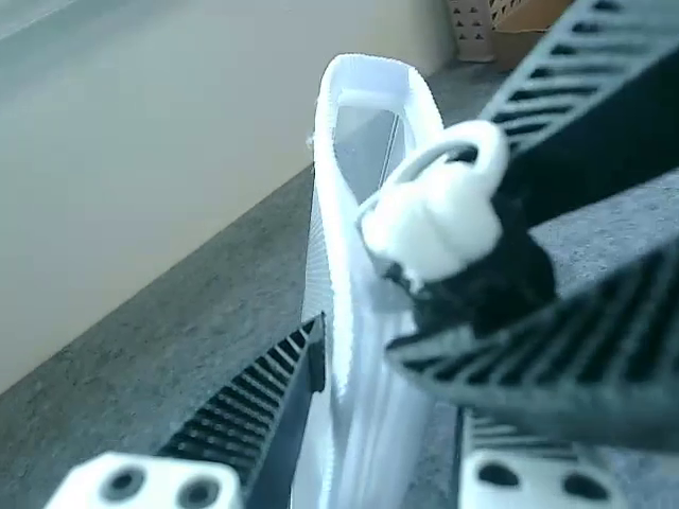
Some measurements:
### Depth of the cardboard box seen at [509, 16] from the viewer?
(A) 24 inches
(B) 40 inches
A

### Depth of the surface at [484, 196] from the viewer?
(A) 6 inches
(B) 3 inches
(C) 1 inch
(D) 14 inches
B

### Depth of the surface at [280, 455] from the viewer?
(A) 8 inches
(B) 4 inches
B

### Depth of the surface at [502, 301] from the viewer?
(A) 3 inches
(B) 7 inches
A

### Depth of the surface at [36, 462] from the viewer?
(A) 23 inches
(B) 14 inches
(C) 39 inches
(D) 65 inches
B

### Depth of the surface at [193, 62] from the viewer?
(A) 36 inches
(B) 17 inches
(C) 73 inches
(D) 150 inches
B

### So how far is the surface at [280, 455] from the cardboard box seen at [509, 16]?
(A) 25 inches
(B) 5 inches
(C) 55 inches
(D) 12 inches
A

